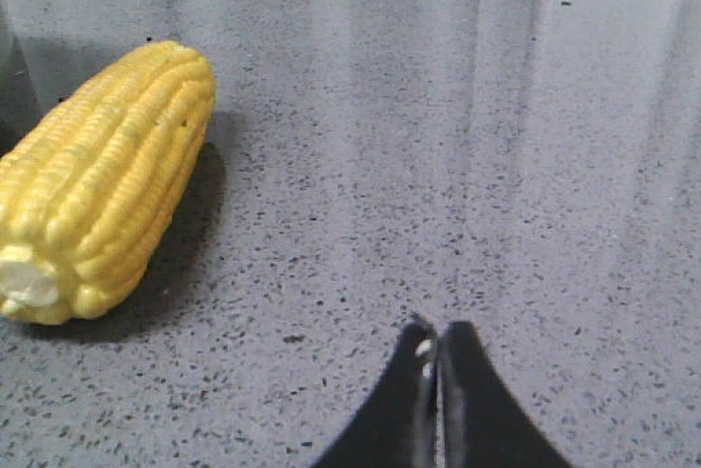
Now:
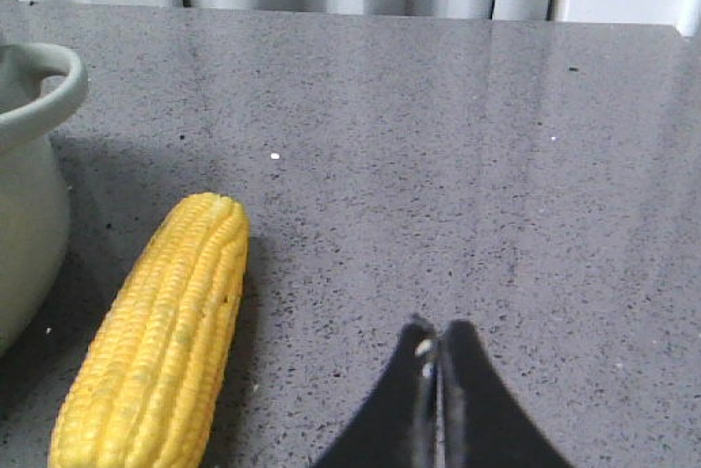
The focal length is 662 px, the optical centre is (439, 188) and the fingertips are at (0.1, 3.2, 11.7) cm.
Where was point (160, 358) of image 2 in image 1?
[100, 144]
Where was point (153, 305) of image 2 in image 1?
[97, 104]
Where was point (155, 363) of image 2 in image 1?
[94, 146]
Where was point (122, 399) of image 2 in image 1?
[49, 167]
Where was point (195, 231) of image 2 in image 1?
[153, 60]
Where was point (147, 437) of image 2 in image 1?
[75, 204]
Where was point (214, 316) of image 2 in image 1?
[170, 131]
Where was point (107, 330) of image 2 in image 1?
[40, 123]
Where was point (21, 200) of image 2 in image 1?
out of view
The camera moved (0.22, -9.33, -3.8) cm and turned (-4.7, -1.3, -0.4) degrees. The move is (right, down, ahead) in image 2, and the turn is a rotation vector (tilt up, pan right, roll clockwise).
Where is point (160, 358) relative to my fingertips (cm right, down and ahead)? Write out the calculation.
Same point in image 1: (100, 144)
Lens distortion: small
With the camera's turn undone = (100, 144) rotated by (4.7, 1.3, 0.4) degrees = (116, 88)
Shift in y = 88 - 358 = -270 px
Pixels from centre = 88 - 188 = -100 px
Depth = (focal length × move down - pixels from centre × move ahead) / shift = (662 × (-9.33) - (-100) × (-3.8)) / (-270) = (-6176.46 - 380) / (-270) = -6556.46 / (-270) = 24.3 cm
Right of the camera = (x - centre x) × depth / focal length = (160 - 439) × 24.3 / 662 = -10.2 cm
Down from the camera = (y - centre y) × depth / focal length = (358 - 188) × 24.3 / 662 = 6.2 cm
From the fingertips = (right, down, depth) - fingertips = (-10.2, 6.2, 24.3) - (0.1, 3.2, 11.7) = (-10.3, 3.0, 12.6) cm
Between the fingers? no
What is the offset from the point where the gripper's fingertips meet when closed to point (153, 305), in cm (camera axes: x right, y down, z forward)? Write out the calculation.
Same point in image 1: (97, 104)
Lens distortion: small
With the camera's turn undone = (97, 104) rotated by (4.7, 1.3, 0.4) degrees = (112, 47)
Shift in y = 47 - 305 = -258 px
Pixels from centre = 47 - 188 = -141 px
Depth = (focal length × move down - pixels from centre × move ahead) / shift = (662 × (-9.33) - (-141) × (-3.8)) / (-258) = (-6176.46 - 535.8) / (-258) = -6712.26 / (-258) = 26.0 cm
Right of the camera = (x - centre x) × depth / focal length = (153 - 439) × 26.0 / 662 = -11.2 cm
Down from the camera = (y - centre y) × depth / focal length = (305 - 188) × 26.0 / 662 = 4.6 cm
From the fingertips = (right, down, depth) - fingertips = (-11.2, 4.6, 26.0) - (0.1, 3.2, 11.7) = (-11.3, 1.4, 14.3) cm
Between the fingers? no
